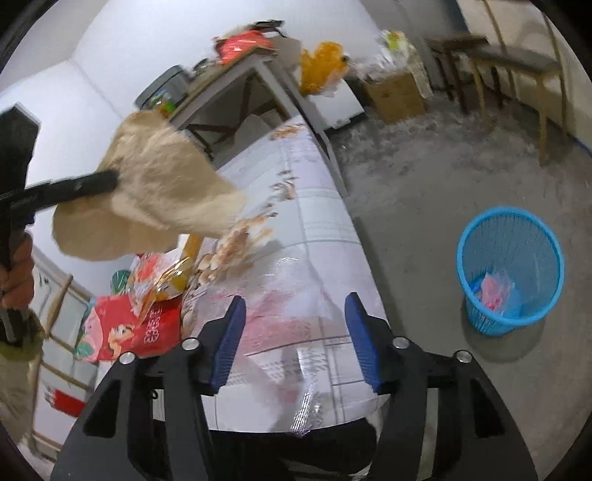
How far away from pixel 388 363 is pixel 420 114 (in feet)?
4.855

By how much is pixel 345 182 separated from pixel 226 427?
42.31 inches

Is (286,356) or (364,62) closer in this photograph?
(286,356)

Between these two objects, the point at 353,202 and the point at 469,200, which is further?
the point at 353,202

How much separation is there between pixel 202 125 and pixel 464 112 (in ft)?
6.024

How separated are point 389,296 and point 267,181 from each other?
0.485 metres

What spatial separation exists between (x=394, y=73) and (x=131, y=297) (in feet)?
4.826

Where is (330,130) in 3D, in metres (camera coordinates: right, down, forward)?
(0.265, -0.799, 1.433)

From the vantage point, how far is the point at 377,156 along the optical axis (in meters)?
1.036

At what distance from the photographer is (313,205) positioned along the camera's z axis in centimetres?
25.0

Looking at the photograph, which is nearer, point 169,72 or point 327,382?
point 327,382

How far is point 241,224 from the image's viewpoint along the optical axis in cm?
29.4

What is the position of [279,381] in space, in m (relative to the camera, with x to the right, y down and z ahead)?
(-0.009, 0.090, 0.130)

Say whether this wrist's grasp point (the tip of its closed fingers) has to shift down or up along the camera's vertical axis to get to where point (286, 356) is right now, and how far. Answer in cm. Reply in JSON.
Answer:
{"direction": "down", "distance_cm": 3.9}

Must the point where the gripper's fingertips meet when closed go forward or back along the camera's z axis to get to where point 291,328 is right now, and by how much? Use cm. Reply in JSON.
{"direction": "forward", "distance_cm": 2.5}

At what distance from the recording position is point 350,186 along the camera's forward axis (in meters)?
1.012

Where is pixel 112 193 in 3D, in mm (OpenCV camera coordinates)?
(-154, -43, 146)

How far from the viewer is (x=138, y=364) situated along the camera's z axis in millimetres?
59

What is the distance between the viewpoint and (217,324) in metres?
0.089

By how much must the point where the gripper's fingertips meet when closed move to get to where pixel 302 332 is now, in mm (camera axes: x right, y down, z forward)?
(6, 24, 20)

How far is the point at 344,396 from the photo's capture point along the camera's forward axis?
11.3cm

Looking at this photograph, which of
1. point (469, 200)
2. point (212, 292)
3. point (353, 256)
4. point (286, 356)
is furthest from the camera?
point (469, 200)

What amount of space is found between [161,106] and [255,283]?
837 mm

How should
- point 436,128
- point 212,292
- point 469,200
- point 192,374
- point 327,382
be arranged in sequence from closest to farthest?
point 192,374 → point 327,382 → point 212,292 → point 469,200 → point 436,128

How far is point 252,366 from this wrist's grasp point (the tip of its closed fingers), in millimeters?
64

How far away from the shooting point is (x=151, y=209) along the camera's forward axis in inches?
5.89

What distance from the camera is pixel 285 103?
2.249 feet
